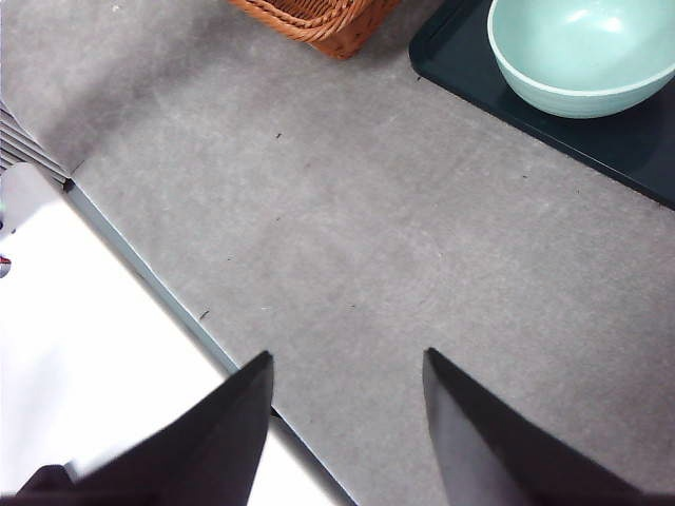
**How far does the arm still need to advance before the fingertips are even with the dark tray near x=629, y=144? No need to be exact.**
The dark tray near x=629, y=144: 20 cm.

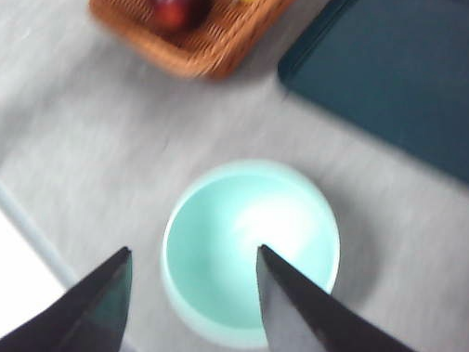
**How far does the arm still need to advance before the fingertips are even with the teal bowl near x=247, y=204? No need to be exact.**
The teal bowl near x=247, y=204: 19 cm.

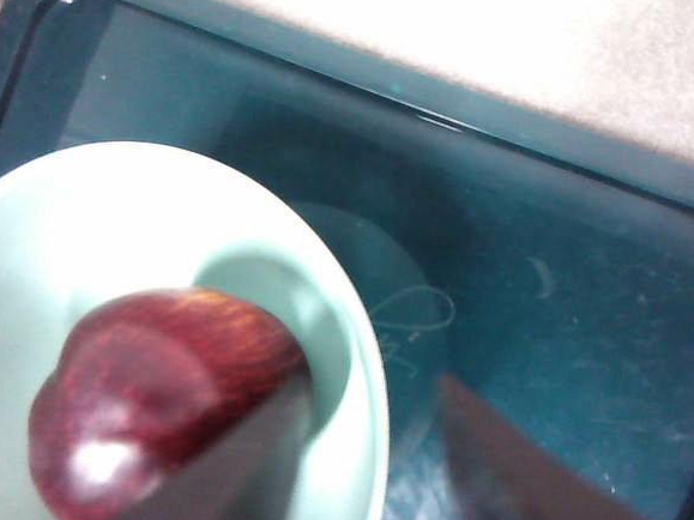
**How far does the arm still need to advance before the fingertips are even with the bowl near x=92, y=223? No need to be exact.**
The bowl near x=92, y=223: 2 cm.

